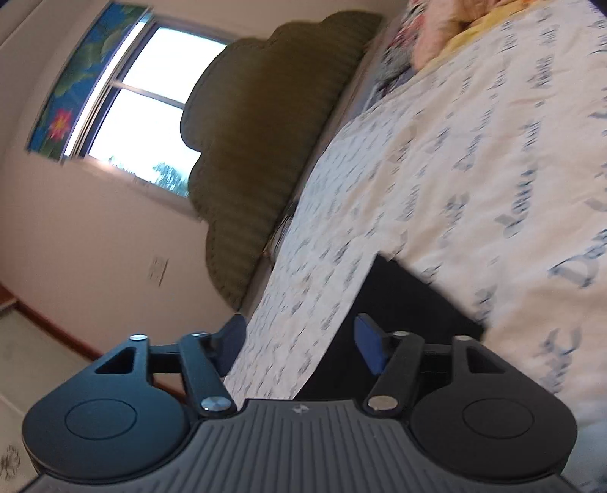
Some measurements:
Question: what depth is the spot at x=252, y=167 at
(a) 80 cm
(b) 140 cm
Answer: (b) 140 cm

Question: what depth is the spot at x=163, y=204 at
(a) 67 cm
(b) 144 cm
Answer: (b) 144 cm

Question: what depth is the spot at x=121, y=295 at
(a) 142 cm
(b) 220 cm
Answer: (a) 142 cm

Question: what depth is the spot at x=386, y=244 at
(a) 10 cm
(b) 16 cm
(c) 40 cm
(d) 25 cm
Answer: (d) 25 cm

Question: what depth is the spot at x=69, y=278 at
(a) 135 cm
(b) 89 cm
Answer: (a) 135 cm

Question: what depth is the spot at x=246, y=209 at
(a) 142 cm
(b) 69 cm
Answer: (a) 142 cm

